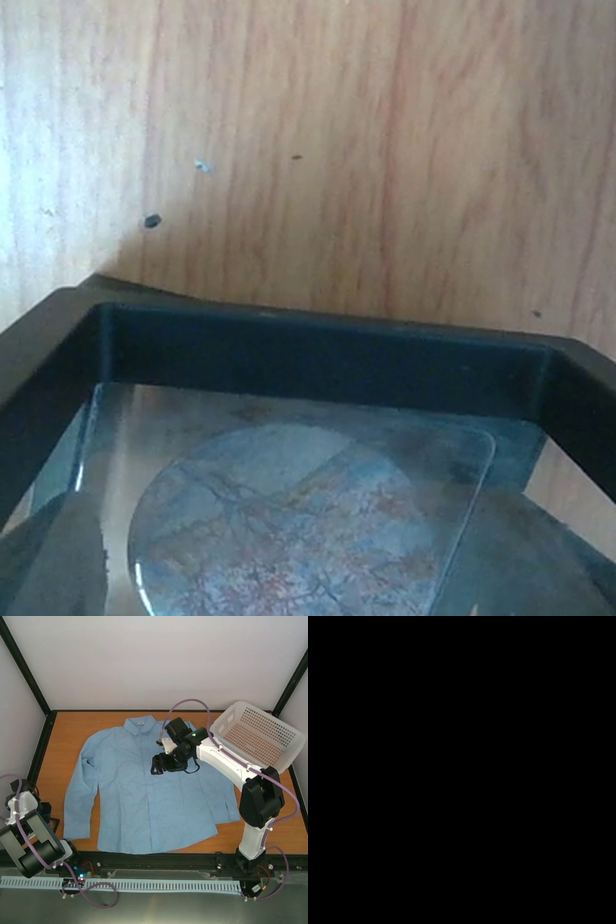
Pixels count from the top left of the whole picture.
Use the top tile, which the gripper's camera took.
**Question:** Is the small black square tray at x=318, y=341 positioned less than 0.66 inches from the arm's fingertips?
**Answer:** Nope.

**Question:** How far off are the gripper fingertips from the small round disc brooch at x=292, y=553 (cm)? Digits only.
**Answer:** 0.4

